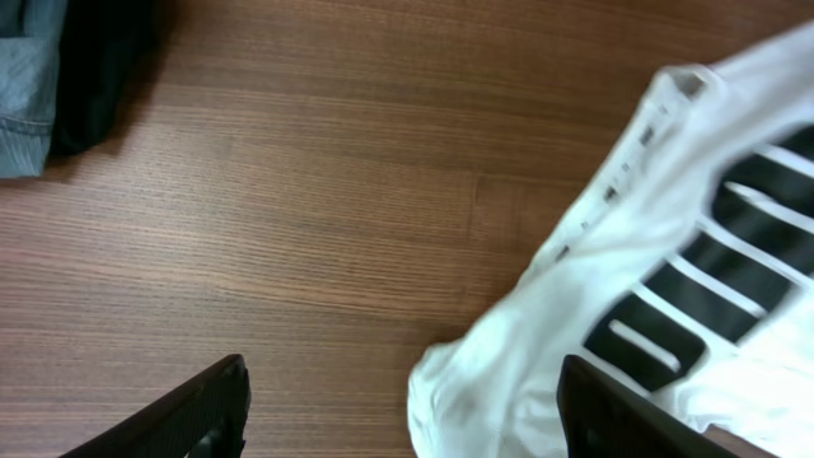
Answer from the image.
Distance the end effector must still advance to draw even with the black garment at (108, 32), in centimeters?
Around 19.2 cm forward.
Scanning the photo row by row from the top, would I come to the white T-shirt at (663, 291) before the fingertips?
Yes.
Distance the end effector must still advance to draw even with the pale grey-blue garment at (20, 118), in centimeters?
Around 13.9 cm forward.
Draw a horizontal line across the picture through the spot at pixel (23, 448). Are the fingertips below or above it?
In the picture, the fingertips are above the spot at pixel (23, 448).
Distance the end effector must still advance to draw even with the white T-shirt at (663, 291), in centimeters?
Around 16.9 cm forward.
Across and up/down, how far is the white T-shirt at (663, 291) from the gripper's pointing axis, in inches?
Move 7.1 in to the right and 3.7 in down.
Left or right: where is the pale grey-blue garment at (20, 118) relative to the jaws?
My answer: left.
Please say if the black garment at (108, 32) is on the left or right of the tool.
Left, as far as I can tell.
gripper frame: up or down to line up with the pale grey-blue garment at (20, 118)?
Shift up.
